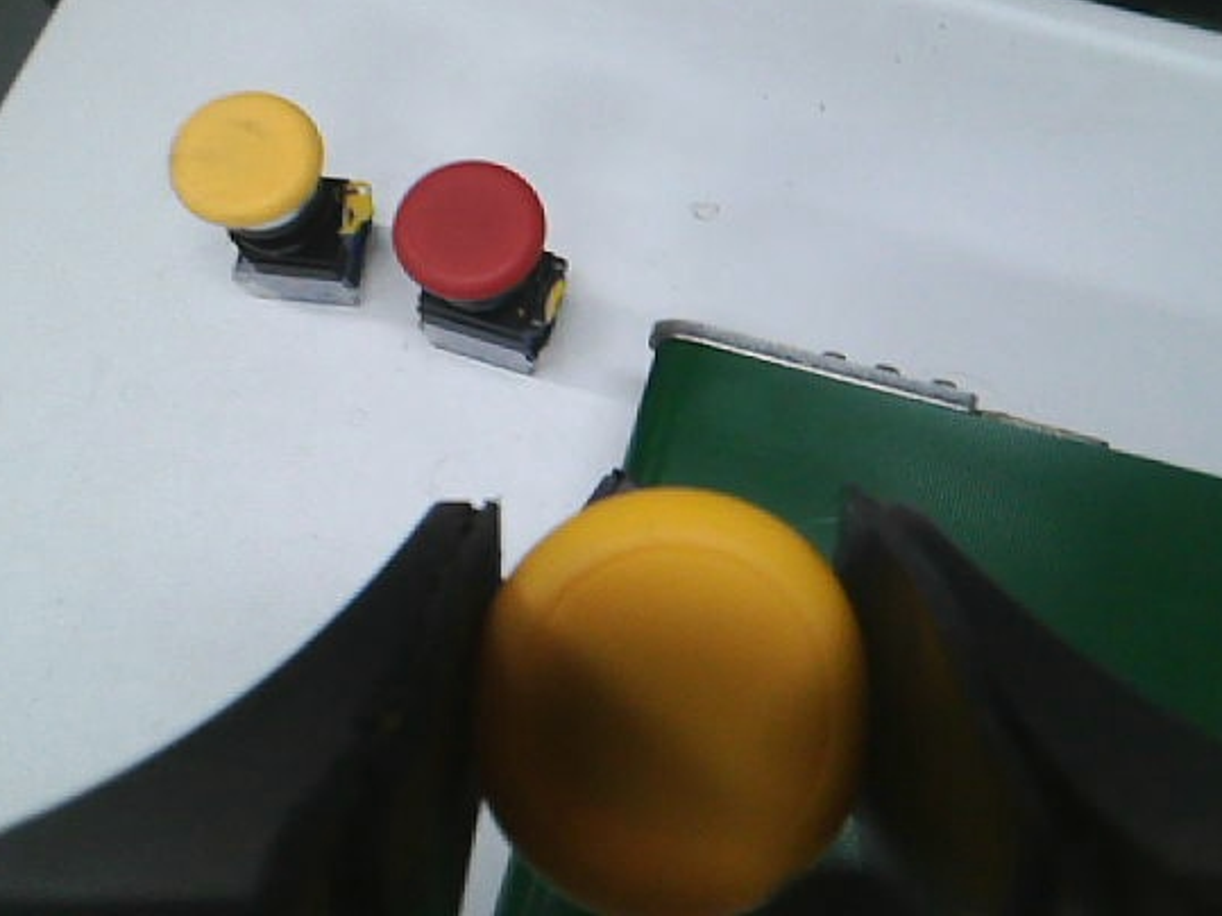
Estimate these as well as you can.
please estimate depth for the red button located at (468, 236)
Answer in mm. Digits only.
275
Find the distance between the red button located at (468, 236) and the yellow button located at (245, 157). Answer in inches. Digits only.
2.4
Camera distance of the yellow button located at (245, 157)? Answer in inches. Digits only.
11.0
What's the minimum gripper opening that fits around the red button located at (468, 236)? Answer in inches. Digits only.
1.5
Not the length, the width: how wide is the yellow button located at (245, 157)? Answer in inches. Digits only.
1.4
